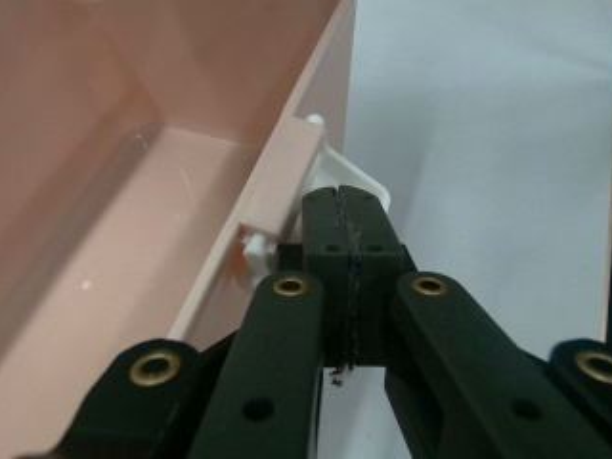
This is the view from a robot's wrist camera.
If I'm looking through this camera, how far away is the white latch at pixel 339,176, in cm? I'd say 10.4 centimeters.
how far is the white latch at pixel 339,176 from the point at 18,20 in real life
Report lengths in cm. I'd say 18.7 centimeters.
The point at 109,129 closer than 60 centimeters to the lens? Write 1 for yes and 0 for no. 1
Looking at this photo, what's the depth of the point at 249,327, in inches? Estimated at 2.5 inches.
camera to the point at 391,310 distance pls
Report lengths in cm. Depth: 7.9 centimeters.
